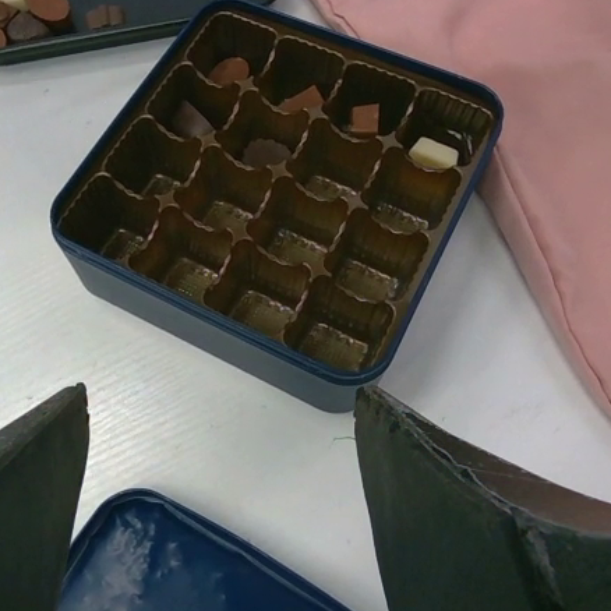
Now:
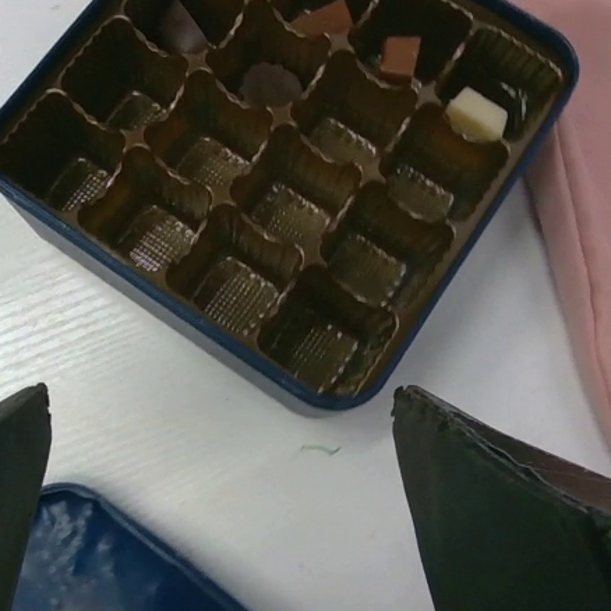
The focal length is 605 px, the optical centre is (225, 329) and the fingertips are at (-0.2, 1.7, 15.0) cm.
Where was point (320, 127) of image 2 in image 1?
[310, 183]
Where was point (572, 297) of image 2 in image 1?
[539, 285]
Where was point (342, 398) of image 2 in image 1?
[362, 372]
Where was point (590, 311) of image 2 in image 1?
[556, 293]
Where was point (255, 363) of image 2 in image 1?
[284, 354]
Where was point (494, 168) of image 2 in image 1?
[453, 189]
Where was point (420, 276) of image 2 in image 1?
[409, 281]
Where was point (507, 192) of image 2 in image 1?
[466, 202]
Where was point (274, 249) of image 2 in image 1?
[286, 274]
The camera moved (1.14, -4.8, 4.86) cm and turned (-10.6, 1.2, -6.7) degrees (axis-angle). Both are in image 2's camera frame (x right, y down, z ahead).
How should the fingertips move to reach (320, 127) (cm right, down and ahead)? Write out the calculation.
Same point in image 1: (310, 183)
Lens distortion: small
With the camera's turn undone = (310, 183) rotated by (10.6, -1.2, 6.7) degrees = (326, 70)
Disparity in y = 70 − 127 = -57 px
Pixels from centre = 70 − 329 = -259 px
Depth = (focal length × move down − pixels from centre × move ahead) / disparity = (605 × (-4.8) − (-259) × 4.86) / (-57) = (-2904 − (-1258.74)) / (-57) = -1645.26 / (-57) = 28.9 cm
Right of the camera = (x − centre x) × depth / focal length = (320 − 225) × 28.9 / 605 = 4.5 cm
Down from the camera = (y − centre y) × depth / focal length = (127 − 329) × 28.9 / 605 = -9.6 cm
Offset = (right, down, depth) − fingertips = (4.5, -9.6, 28.9) − (-0.2, 1.7, 15.0) = (4.7, -11.3, 13.9) cm
Would the fingertips close on that exact spot? no
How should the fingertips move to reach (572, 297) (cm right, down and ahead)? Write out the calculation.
Same point in image 1: (539, 285)
Lens distortion: small
With the camera's turn undone = (539, 285) rotated by (10.6, -1.2, 6.7) degrees = (540, 208)
Disparity in y = 208 − 297 = -89 px
Pixels from centre = 208 − 329 = -121 px
Depth = (focal length × move down − pixels from centre × move ahead) / disparity = (605 × (-4.8) − (-121) × 4.86) / (-89) = (-2904 − (-588.06)) / (-89) = -2315.94 / (-89) = 26.0 cm
Right of the camera = (x − centre x) × depth / focal length = (572 − 225) × 26.0 / 605 = 14.9 cm
Down from the camera = (y − centre y) × depth / focal length = (297 − 329) × 26.0 / 605 = -1.4 cm
Offset = (right, down, depth) − fingertips = (14.9, -1.4, 26.0) − (-0.2, 1.7, 15.0) = (15.1, -3.1, 11.0) cm
Would the fingertips close on that exact spot? no
